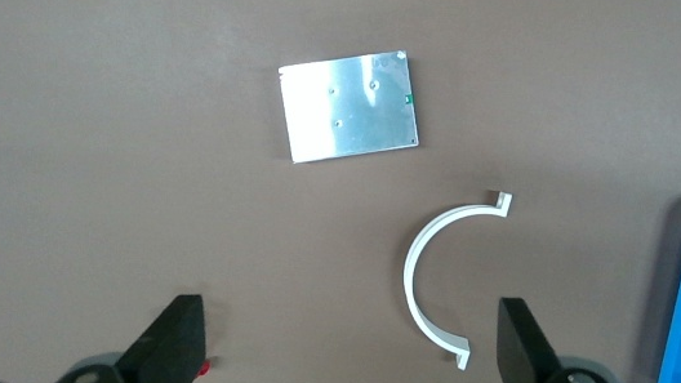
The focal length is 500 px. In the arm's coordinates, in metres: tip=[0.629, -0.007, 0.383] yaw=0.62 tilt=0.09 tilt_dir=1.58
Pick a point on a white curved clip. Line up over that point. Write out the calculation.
White curved clip: pixel (445, 339)
Where the gripper would land: (356, 186)
Offset right in the picture ≈ 0.094 m
Offset up in the picture ≈ -0.170 m
Picture right, in the arm's axes = (cos(yaw), sin(yaw)) = (cos(0.62), sin(0.62)) = (0.814, 0.581)
Picture up, in the arm's axes = (-sin(yaw), cos(yaw)) = (-0.581, 0.814)
Move = offset right * picture right + offset up * picture up = 0.094 * (0.814, 0.581) + (-0.170) * (-0.581, 0.814) = (0.175, -0.084) m
Goal = tip + move = (0.629, -0.007) + (0.175, -0.084) = (0.804, -0.091) m
Distance to move = sqrt(0.175^2 + (-0.084)^2) = 0.194 m
Lined up already (within 0.02 m)? 0.194 >= 0.02, so no
